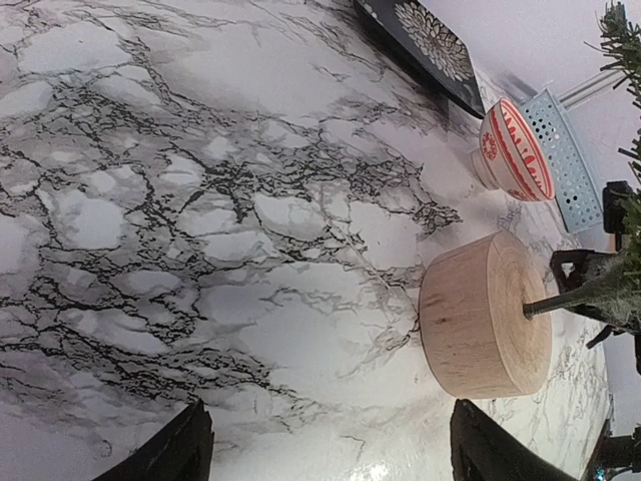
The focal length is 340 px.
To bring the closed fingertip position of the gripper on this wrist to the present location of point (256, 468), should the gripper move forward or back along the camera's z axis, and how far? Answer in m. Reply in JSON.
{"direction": "forward", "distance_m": 0.022}

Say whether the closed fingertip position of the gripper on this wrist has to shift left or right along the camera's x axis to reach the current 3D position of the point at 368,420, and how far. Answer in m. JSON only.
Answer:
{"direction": "right", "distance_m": 0.020}

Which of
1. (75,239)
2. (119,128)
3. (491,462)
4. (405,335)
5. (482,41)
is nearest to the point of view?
(491,462)

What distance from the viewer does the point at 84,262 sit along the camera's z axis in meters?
0.102

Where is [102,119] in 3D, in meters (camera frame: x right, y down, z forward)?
(-0.099, -0.056, 0.119)

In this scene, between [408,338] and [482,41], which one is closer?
[408,338]

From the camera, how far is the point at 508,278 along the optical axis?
0.602 ft

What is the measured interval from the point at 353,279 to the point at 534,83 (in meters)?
0.737

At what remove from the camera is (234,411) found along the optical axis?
118 millimetres

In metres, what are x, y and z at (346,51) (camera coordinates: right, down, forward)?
(0.016, -0.162, 0.249)

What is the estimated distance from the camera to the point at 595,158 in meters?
0.621

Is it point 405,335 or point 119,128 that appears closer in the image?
point 119,128

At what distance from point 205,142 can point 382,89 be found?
17.2cm

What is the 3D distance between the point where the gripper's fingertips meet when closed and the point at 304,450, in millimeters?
52

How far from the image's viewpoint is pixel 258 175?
16.0 centimetres

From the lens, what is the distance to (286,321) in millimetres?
145

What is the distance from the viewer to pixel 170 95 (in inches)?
5.62

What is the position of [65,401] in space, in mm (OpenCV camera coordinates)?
(-89, 52, 83)

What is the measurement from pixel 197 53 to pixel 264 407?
18.4 cm

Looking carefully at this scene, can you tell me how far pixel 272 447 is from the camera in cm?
12.2

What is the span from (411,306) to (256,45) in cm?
19.1

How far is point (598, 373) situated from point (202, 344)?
2.282 feet

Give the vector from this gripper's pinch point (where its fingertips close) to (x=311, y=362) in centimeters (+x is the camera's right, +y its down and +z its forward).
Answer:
(-0.8, -0.2, 5.3)

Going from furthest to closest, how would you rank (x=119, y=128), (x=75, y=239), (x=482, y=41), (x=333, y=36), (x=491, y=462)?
(x=482, y=41)
(x=333, y=36)
(x=119, y=128)
(x=75, y=239)
(x=491, y=462)

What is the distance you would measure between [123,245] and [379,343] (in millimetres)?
131

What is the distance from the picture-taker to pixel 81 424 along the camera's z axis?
3.29 inches
